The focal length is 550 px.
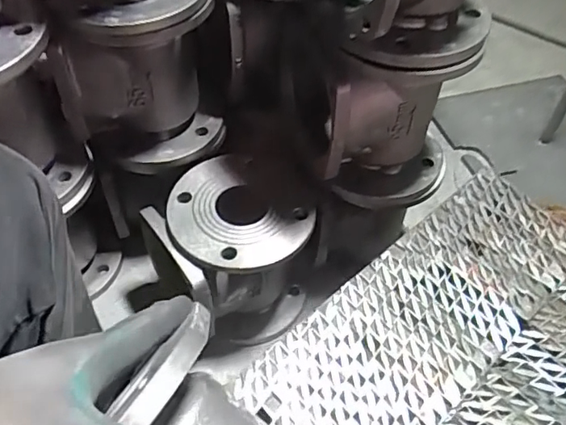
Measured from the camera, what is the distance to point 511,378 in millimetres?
552

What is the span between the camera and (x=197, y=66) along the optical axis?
677mm

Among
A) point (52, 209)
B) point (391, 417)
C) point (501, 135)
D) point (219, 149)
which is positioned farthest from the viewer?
point (501, 135)

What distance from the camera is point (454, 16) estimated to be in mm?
566

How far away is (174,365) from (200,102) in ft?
1.750

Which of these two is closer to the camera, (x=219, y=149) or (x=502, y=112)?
(x=219, y=149)

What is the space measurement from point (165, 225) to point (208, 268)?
0.074m

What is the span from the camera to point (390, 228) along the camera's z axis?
2.546ft

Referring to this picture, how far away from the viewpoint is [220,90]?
74.7 centimetres

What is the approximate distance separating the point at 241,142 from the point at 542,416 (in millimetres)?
530

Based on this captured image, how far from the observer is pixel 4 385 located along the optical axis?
244 mm

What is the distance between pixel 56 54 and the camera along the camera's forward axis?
0.572 metres

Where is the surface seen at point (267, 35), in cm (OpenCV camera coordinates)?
(-1.9, -21.5, 67.0)

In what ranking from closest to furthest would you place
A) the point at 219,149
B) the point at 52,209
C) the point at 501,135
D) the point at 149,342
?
1. the point at 149,342
2. the point at 52,209
3. the point at 219,149
4. the point at 501,135

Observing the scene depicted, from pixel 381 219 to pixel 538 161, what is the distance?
0.485 metres

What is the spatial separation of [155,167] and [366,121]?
276 mm

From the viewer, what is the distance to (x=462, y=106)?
113.3 cm

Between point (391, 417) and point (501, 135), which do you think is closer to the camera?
point (391, 417)

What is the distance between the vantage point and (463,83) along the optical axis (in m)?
1.188

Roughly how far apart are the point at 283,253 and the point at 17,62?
0.330m

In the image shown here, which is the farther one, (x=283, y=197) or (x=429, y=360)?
(x=283, y=197)

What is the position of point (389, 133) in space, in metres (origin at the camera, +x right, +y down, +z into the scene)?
(0.121, -0.089, 0.626)

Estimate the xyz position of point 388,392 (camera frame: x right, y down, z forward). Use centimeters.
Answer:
(10.2, 17.3, 53.2)
